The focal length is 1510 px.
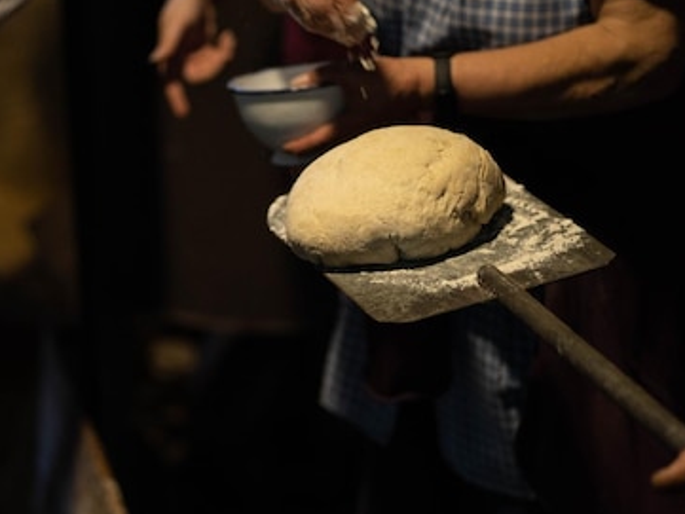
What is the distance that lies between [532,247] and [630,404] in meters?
0.27

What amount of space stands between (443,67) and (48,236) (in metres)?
2.09

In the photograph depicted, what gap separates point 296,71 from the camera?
6.10 feet

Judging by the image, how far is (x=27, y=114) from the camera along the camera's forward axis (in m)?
3.85

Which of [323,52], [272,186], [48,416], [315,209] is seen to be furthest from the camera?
[48,416]

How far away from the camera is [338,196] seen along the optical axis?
5.24 ft

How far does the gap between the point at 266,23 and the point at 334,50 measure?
0.91ft

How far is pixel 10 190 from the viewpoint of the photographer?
3.90 metres

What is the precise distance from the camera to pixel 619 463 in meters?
1.95

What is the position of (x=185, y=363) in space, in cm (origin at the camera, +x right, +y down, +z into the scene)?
(-42, 28, 397)

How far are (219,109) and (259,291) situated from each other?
596 mm

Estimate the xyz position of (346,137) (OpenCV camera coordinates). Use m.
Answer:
(0.00, -0.14, 1.73)

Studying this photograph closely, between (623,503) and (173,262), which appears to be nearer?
(623,503)

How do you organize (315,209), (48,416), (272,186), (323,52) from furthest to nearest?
(48,416)
(272,186)
(323,52)
(315,209)

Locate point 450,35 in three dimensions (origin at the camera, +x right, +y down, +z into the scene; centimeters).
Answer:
(13, -27, 183)

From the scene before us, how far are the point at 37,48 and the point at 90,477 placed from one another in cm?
166

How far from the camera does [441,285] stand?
1489 millimetres

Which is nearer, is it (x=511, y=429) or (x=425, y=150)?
(x=425, y=150)

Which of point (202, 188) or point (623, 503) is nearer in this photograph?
point (623, 503)

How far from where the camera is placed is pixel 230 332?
145 inches

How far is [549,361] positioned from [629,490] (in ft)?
0.68

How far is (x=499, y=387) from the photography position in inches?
79.2

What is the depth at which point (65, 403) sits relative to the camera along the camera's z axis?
9.52ft
